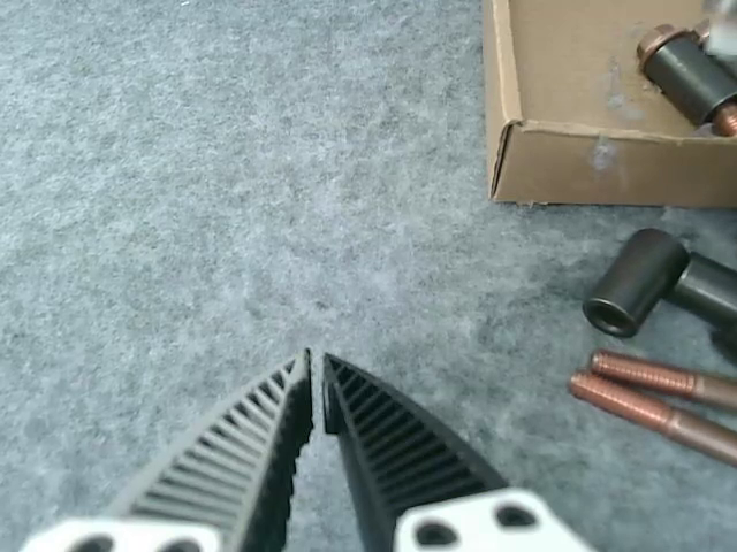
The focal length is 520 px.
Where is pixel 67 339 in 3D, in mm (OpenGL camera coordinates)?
(-105, -22, -184)

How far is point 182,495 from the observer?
82 millimetres

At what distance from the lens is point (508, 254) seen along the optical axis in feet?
0.584

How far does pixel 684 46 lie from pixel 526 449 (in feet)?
0.508

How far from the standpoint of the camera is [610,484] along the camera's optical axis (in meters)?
0.146

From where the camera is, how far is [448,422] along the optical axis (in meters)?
0.158

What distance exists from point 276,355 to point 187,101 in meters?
0.124

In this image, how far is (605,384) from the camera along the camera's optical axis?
15.0cm

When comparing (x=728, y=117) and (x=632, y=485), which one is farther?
(x=728, y=117)

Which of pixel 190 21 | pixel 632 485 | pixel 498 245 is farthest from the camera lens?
pixel 190 21

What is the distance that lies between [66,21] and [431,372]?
249 mm

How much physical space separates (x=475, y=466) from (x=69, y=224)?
18.5cm

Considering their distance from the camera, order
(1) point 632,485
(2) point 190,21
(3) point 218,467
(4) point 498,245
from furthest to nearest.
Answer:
(2) point 190,21 → (4) point 498,245 → (1) point 632,485 → (3) point 218,467

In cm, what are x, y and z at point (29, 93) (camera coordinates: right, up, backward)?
(-15.5, 8.5, -23.8)

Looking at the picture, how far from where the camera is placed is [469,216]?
18.6 cm

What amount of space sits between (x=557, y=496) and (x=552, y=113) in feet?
0.447

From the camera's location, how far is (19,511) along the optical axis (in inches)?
6.38

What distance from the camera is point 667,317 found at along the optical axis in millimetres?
164

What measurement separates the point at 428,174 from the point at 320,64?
0.245 ft

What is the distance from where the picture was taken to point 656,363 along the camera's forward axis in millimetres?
149

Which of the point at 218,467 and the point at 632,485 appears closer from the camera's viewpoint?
the point at 218,467

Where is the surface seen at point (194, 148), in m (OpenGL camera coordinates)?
(-0.070, 0.053, -0.213)

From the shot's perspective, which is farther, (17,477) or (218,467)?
(17,477)
